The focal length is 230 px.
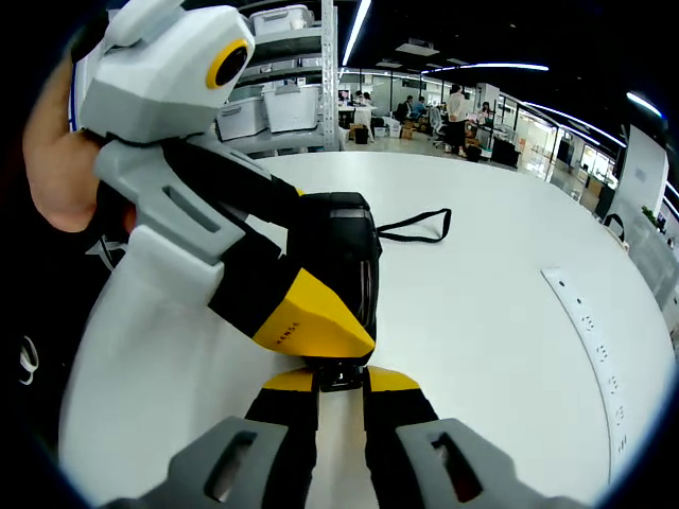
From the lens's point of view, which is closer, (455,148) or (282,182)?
(282,182)

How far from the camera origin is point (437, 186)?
0.356 m

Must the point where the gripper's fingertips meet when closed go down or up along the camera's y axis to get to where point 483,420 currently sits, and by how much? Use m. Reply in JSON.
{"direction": "down", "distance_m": 0.037}

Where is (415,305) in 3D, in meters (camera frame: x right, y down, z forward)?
(0.055, 0.034, 0.165)

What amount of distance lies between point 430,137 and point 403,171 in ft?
16.884

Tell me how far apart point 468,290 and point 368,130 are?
438.5cm

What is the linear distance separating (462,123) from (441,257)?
14.792ft

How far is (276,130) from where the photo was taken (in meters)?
1.038

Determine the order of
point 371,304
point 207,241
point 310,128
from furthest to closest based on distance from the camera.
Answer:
point 310,128
point 371,304
point 207,241

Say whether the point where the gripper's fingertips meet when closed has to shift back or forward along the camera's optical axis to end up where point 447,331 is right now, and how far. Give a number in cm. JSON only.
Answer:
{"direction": "forward", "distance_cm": 2.1}

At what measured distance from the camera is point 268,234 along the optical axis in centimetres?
24.2

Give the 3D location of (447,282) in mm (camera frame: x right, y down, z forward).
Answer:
(91, 18, 183)

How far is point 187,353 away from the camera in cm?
12.7

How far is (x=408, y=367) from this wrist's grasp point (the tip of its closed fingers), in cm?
3.8

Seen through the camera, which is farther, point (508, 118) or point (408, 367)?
point (508, 118)

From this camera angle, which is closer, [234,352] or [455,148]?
[234,352]

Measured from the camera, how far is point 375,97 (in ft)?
15.319

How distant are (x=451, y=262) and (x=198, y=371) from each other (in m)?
0.236

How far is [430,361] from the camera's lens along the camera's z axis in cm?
13.0

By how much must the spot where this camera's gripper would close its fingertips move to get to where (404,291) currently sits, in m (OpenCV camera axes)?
(0.045, -0.038, 0.052)

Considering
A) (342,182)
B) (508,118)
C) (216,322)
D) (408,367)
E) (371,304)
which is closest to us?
(371,304)

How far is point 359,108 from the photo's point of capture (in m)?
3.390

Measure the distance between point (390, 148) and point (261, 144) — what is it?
3.121m

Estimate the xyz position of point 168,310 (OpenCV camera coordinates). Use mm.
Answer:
(-160, 44, 154)

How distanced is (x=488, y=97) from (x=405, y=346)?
6.325 meters

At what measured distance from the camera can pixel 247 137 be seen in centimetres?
107.9

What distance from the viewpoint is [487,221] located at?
26.9 centimetres
